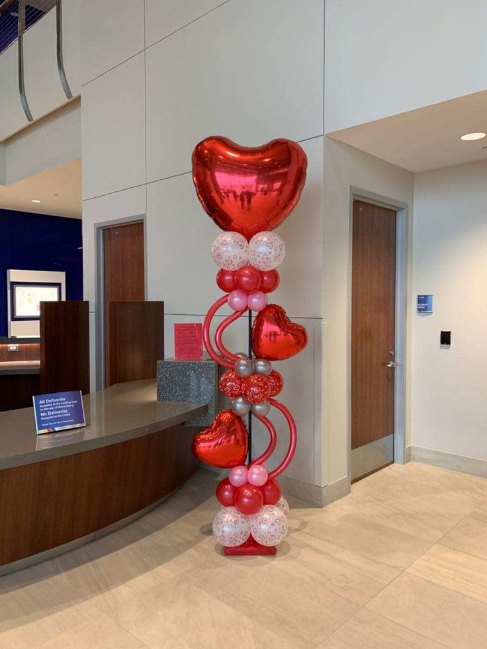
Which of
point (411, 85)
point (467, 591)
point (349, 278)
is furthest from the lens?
point (349, 278)

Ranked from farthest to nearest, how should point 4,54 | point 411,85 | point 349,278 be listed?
point 4,54
point 349,278
point 411,85

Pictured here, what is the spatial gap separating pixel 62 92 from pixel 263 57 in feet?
10.7

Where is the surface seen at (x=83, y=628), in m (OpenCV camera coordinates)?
(-0.67, 1.27, 2.14)

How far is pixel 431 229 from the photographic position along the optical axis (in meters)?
4.09

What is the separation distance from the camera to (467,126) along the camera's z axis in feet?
10.2

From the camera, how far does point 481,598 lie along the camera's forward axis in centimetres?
237

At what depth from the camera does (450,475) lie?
12.9 ft

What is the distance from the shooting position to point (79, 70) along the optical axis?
5508 millimetres

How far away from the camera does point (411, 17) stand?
2871 millimetres

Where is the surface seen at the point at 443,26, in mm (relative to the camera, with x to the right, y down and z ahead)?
(1075, -1602, 2754)

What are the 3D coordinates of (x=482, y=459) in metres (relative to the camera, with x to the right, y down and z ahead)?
(1.81, 1.02, 3.88)

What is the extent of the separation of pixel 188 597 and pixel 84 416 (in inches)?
41.1

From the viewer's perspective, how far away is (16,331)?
947 centimetres

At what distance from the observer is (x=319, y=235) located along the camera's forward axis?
3.30m

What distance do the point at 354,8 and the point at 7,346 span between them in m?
4.35

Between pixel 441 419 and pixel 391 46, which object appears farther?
pixel 441 419

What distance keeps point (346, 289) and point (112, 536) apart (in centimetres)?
213

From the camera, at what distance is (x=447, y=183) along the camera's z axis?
4.00m

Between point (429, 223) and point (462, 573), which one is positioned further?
point (429, 223)

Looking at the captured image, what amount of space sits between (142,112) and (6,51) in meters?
3.71

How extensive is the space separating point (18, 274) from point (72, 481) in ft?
25.1

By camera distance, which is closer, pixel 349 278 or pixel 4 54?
pixel 349 278
